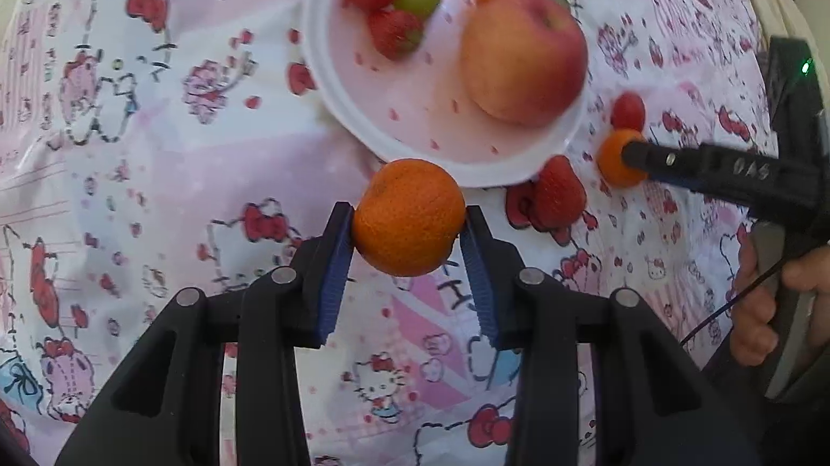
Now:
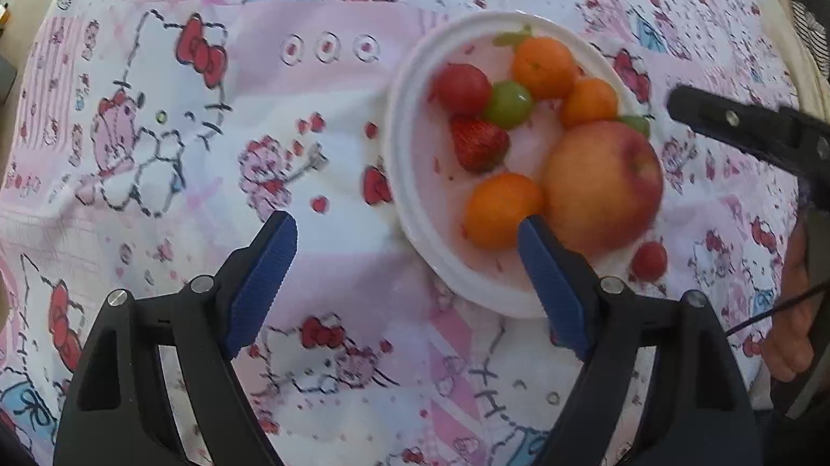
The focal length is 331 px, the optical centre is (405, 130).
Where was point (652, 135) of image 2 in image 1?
[581, 20]
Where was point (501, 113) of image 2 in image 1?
[411, 2]
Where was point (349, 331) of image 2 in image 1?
[290, 219]
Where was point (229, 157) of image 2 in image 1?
[174, 81]
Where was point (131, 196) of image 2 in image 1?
[93, 128]
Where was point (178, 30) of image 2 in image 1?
out of view
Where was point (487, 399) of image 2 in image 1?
[451, 290]
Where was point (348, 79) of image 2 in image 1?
out of view
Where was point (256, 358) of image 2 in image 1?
[206, 260]
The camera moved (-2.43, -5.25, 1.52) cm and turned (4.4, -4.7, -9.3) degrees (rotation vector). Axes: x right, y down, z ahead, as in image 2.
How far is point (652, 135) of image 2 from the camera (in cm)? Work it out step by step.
In image 1: (581, 20)
Lens distortion: too large to triangulate
Estimated depth ≈ 22.5 cm
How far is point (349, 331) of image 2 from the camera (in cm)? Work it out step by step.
In image 1: (290, 219)
Lens distortion: too large to triangulate
Estimated depth ≈ 14.0 cm
